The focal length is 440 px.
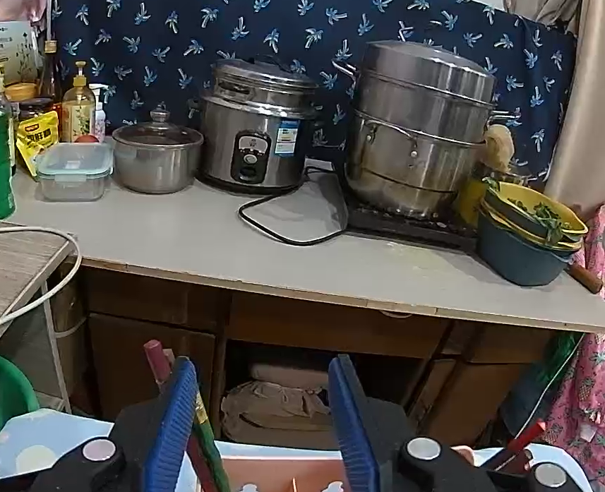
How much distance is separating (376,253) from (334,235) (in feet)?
0.274

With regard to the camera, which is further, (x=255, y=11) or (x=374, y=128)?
(x=255, y=11)

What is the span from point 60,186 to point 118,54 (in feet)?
1.683

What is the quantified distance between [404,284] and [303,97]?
17.20 inches

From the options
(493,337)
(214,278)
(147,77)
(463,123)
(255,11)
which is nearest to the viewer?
(214,278)

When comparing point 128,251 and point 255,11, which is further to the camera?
point 255,11

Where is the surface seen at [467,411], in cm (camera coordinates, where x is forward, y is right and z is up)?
(95.9, 41.3, -39.9)

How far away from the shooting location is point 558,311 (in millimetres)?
719

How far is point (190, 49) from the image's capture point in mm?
1007

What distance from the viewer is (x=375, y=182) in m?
0.828

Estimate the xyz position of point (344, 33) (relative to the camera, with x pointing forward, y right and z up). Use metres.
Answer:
(0.987, 0.112, 0.526)

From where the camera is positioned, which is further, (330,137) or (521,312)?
(330,137)

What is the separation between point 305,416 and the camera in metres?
1.132

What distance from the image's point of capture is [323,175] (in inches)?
44.02

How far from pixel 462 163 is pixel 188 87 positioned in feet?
2.339

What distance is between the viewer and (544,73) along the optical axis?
38.52 inches

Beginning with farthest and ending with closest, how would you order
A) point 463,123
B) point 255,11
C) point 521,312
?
point 255,11
point 463,123
point 521,312

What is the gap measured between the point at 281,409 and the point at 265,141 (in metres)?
0.700

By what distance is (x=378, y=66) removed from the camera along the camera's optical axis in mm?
756

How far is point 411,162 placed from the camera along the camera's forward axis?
2.549 ft

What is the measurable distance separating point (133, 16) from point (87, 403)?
974 mm

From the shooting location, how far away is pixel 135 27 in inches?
38.17

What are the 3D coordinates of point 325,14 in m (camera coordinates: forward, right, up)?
(0.964, 0.066, 0.569)
